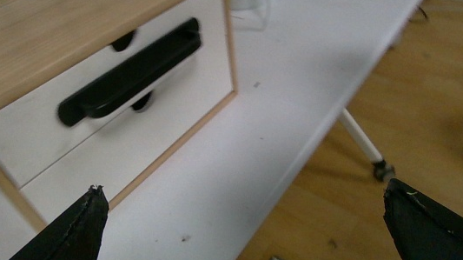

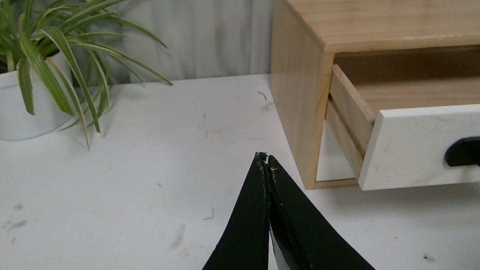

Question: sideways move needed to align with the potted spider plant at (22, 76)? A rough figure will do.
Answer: Should be 11 in left.

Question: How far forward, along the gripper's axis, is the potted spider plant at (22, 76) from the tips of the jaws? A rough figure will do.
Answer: The potted spider plant at (22, 76) is 11 in ahead.

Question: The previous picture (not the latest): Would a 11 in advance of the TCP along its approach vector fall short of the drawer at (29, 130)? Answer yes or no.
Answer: no

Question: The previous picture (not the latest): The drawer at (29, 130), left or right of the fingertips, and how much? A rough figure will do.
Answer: Around 6 in left.

